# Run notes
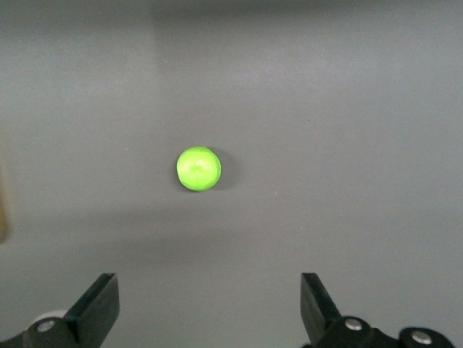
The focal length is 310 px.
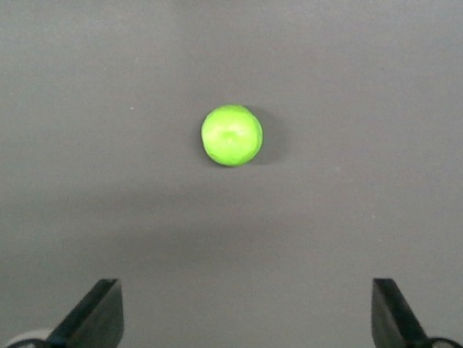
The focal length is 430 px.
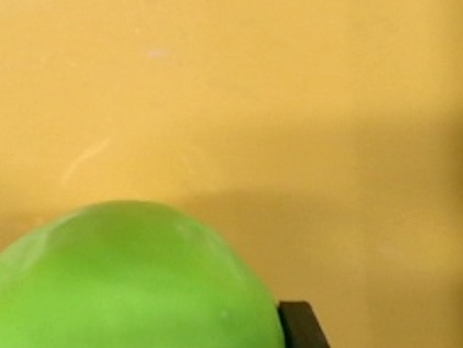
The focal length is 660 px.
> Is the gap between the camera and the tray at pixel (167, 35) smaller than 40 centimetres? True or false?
True.
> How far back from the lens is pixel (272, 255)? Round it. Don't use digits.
Twenty-two centimetres.
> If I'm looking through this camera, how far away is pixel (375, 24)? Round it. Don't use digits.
Twenty-one centimetres.
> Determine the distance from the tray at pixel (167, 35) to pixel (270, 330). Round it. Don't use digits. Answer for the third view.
Eleven centimetres.
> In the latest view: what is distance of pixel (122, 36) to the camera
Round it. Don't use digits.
Twenty centimetres.
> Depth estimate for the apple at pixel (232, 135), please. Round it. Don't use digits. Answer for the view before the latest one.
Fifty-two centimetres.
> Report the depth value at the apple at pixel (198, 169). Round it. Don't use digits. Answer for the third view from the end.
Fifty-two centimetres.
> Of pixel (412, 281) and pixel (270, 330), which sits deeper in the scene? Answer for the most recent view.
Pixel (412, 281).
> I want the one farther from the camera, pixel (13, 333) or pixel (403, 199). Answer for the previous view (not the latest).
Pixel (13, 333).
